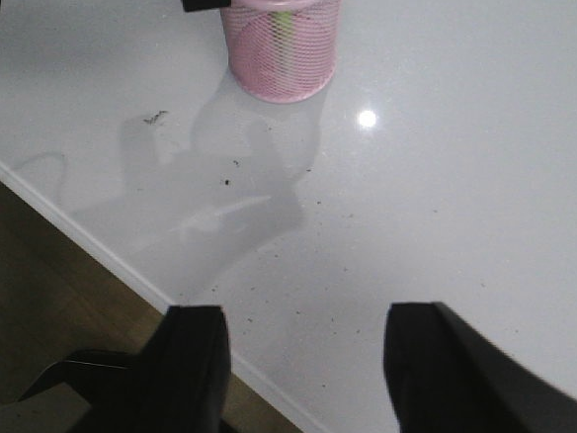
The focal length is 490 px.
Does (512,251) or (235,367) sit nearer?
(235,367)

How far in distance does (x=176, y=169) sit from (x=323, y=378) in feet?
0.56

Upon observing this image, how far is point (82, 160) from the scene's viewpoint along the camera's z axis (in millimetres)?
347

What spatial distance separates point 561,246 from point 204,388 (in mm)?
305

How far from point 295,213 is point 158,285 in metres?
0.10

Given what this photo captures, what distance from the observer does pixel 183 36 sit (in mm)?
386

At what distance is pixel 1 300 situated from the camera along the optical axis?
3.582 ft

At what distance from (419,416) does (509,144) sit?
12.14 inches

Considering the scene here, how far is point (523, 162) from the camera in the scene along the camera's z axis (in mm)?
343

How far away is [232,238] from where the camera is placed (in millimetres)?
325

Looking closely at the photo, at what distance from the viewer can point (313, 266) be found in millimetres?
317

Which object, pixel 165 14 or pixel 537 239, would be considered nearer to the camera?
pixel 537 239

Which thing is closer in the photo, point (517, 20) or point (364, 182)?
point (364, 182)

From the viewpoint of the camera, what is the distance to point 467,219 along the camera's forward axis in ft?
1.07

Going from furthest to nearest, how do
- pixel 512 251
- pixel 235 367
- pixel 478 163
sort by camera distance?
1. pixel 478 163
2. pixel 512 251
3. pixel 235 367

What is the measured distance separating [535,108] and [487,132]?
0.144 ft

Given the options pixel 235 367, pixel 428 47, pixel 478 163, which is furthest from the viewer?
pixel 428 47

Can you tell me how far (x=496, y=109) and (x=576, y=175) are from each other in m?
0.07

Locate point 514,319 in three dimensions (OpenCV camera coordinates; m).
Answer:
(0.140, 0.064, 0.304)

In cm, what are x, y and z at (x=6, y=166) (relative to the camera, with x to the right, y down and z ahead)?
(-19.7, -3.5, 34.6)

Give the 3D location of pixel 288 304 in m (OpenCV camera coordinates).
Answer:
(0.000, 0.056, 0.309)

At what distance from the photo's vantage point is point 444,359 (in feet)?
0.29

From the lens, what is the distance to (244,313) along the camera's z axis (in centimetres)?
30.7
